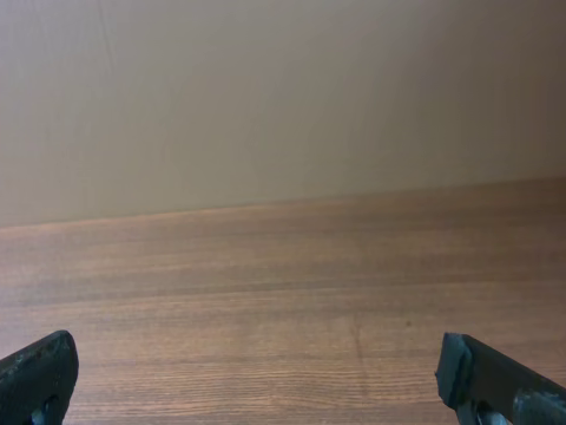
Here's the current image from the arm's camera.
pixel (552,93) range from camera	576 mm
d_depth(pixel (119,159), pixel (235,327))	222 mm
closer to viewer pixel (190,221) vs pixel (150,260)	pixel (150,260)
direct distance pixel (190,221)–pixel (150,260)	111 mm
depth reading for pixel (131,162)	597 mm
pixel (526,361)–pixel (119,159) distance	572 mm
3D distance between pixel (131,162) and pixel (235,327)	354 mm
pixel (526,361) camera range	312 mm
